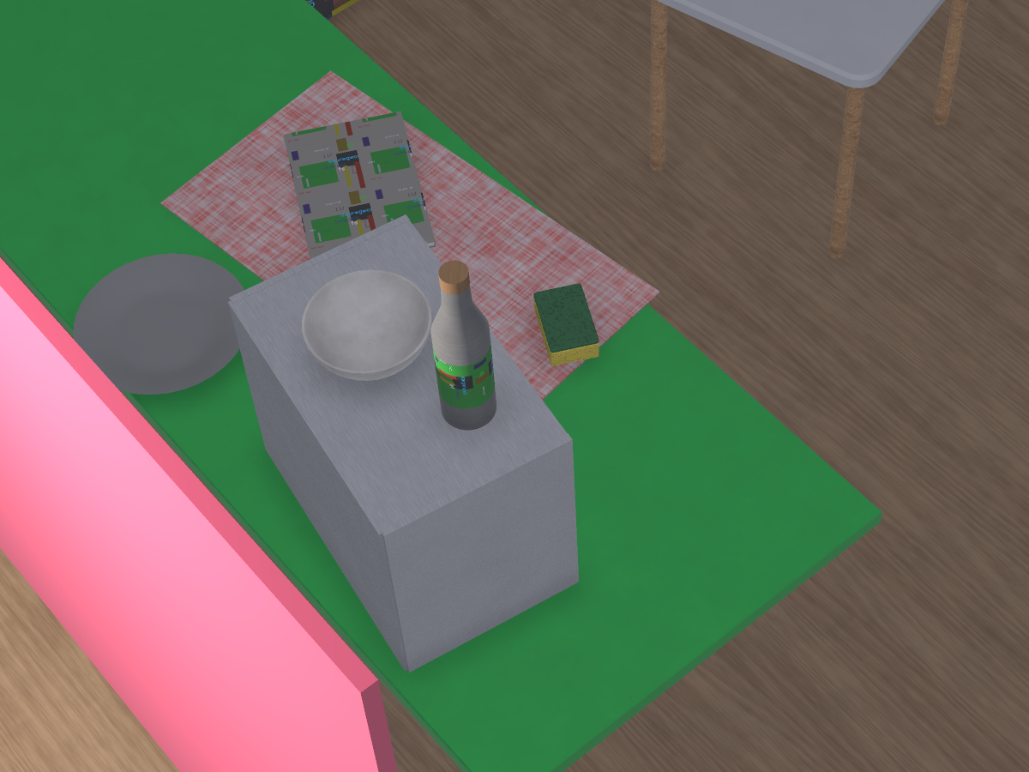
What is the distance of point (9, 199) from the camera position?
9.421 feet

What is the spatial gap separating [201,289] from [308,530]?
403 millimetres

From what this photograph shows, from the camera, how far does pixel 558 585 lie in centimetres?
245.3

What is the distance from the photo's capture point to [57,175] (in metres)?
2.893

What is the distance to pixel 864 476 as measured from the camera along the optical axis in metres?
3.475

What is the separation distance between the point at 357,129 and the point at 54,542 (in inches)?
27.91

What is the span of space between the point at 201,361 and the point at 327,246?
0.236 metres

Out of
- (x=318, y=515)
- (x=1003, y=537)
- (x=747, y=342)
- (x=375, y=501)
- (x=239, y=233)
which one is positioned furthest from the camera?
(x=747, y=342)

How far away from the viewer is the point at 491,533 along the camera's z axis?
2.287m

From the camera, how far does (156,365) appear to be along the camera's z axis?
8.819ft

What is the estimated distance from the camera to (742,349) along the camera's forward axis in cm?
363.9

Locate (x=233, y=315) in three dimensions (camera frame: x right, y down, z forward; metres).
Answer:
(-0.316, -0.080, 2.371)

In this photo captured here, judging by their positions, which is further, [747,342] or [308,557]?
[747,342]

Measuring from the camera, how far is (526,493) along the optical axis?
7.431ft

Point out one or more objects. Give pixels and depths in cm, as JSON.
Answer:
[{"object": "bowl", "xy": [367, 324], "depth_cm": 233.3}, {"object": "book", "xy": [355, 180], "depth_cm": 284.3}]

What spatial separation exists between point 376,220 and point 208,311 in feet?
0.836

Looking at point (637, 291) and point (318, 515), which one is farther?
point (637, 291)

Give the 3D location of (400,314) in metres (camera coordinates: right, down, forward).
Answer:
(-0.125, -0.079, 2.327)
